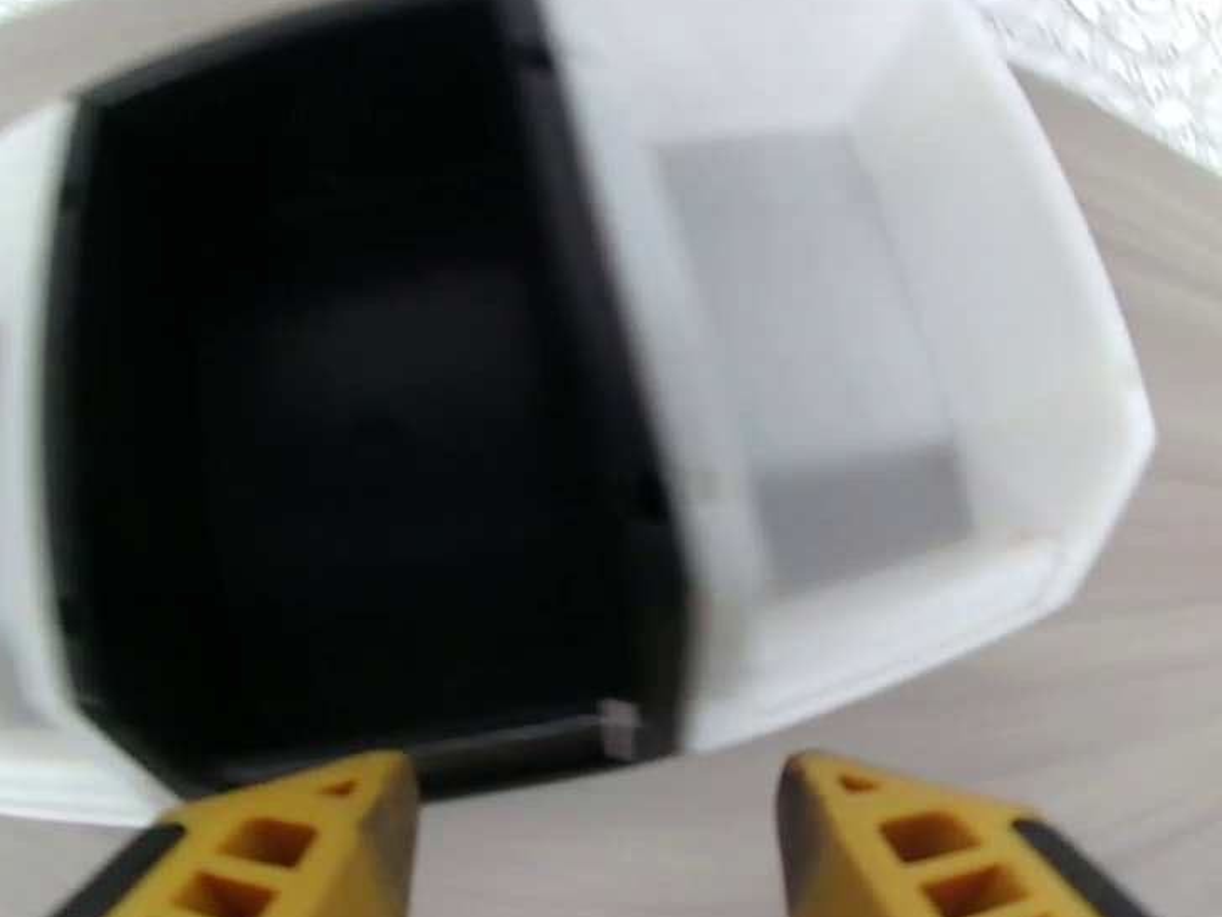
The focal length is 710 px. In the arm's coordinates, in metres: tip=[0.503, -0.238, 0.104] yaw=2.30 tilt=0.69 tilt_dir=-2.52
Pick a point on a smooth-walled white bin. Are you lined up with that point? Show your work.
Smooth-walled white bin: pixel (897, 398)
Going straight down, the gripper lands at: (572, 736)
Error right in the image ≈ 0.104 m
Error up in the image ≈ 0.086 m
Image right, in the arm's axes = (cos(yaw), sin(yaw)) = (cos(2.30), sin(2.30)) = (-0.666, 0.746)
Image up, in the arm's axes = (-sin(yaw), cos(yaw)) = (-0.746, -0.666)
Move = error right * image right + error up * image up = 0.104 * (-0.666, 0.746) + 0.086 * (-0.746, -0.666) = (-0.133, 0.020) m
Goal = tip + move = (0.503, -0.238) + (-0.133, 0.020) = (0.370, -0.218) m
Distance to move = sqrt((-0.133)^2 + 0.020^2) = 0.134 m
Lined up (within 0.02 m)? 0.134 >= 0.02, so no
